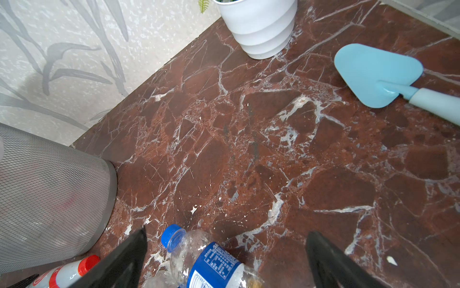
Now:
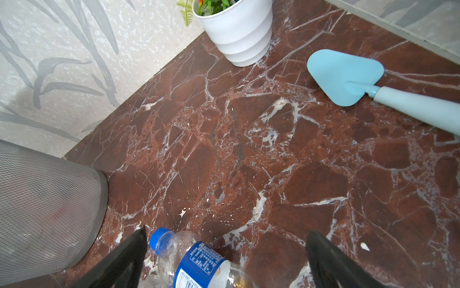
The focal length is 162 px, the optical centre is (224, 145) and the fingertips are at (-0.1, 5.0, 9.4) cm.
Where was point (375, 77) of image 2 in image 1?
[412, 77]
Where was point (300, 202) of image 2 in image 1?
[320, 208]
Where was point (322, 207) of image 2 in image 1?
[345, 215]
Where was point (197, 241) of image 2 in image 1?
[210, 241]
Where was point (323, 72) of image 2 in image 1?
[352, 69]
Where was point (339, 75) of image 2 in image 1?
[370, 73]
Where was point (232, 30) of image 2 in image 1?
[253, 19]
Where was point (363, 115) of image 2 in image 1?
[395, 118]
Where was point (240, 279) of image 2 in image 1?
[253, 282]
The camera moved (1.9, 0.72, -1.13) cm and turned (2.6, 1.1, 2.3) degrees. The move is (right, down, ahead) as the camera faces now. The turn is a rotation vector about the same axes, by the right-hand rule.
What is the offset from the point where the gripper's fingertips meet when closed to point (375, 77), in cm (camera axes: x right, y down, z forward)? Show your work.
In image 1: (412, 77)
Lens distortion: small
With the camera's turn undone = (412, 77) rotated by (-2.6, -1.1, -2.3) degrees = (399, 80)
Disparity in x = 399 − 375 = 24 px
Pixels from centre = 399 − 224 = 175 px
Depth = (focal length × move right − pixels from centre × move ahead) / disparity = (162 × 1.9 − 175 × (-1.13)) / 24 = (307.8 − (-197.75)) / 24 = 505.55 / 24 = 21.1 cm
Right of the camera ≈ 19.8 cm
Down from the camera ≈ -8.2 cm
Offset = (right, down, depth) − fingertips = (19.8, -8.2, 21.1) − (-0.1, 5.0, 9.4) = (19.9, -13.2, 11.7) cm
Between the fingers? no
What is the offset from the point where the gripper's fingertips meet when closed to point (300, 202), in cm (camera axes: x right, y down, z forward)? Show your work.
In image 1: (320, 208)
Lens distortion: small
With the camera's turn undone = (320, 208) rotated by (-2.6, -1.1, -2.3) degrees = (320, 212)
Disparity in x = 320 − 300 = 20 px
Pixels from centre = 320 − 224 = 96 px
Depth = (focal length × move right − pixels from centre × move ahead) / disparity = (162 × 1.9 − 96 × (-1.13)) / 20 = (307.8 − (-108.48)) / 20 = 416.28 / 20 = 20.8 cm
Right of the camera ≈ 9.8 cm
Down from the camera ≈ 6.9 cm
Offset = (right, down, depth) − fingertips = (9.8, 6.9, 20.8) − (-0.1, 5.0, 9.4) = (9.9, 1.9, 11.4) cm
Between the fingers? no
